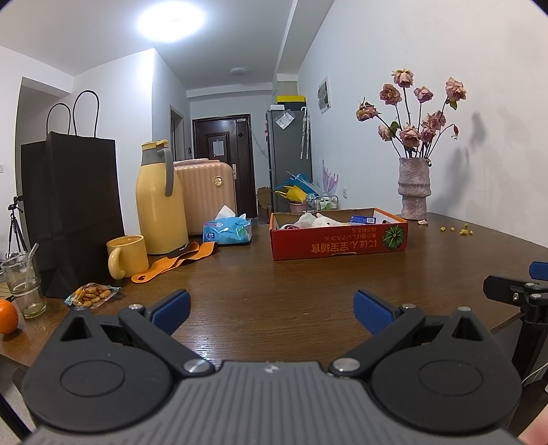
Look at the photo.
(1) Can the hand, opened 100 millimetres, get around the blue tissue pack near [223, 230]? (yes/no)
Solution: Yes.
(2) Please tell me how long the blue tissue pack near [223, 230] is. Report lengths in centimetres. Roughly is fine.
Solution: About 14 centimetres.
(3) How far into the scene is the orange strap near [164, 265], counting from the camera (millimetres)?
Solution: About 561 millimetres.
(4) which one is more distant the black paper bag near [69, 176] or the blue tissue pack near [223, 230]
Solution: The blue tissue pack.
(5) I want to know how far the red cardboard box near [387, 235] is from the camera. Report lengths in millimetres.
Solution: About 548 millimetres.
